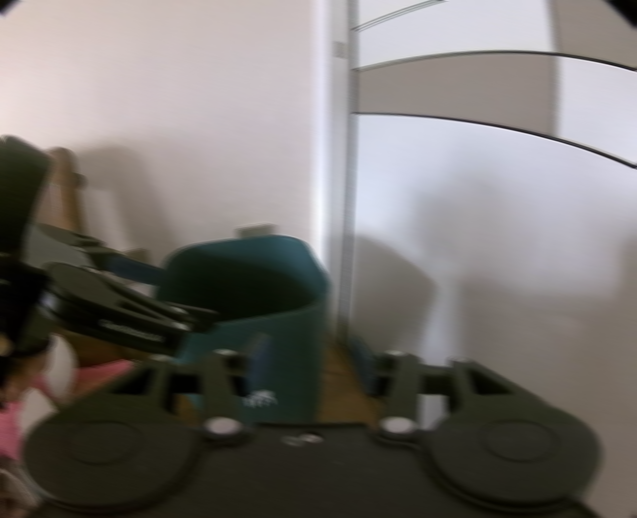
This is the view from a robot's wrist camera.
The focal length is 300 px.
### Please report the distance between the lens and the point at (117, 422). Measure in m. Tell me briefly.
0.049 m, roughly.

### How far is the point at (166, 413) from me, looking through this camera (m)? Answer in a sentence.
I'd estimate 0.057 m.

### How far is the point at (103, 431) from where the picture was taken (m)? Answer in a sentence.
The point at (103, 431) sits about 0.044 m away.

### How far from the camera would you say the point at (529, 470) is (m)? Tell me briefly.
0.036 m from the camera.

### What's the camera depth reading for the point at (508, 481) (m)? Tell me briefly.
Around 0.035 m.

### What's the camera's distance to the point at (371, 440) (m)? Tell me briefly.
0.053 m, roughly.

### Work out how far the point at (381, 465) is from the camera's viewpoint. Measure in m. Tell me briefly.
Somewhere near 0.046 m.

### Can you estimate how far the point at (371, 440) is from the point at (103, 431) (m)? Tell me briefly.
Roughly 0.059 m in a straight line.

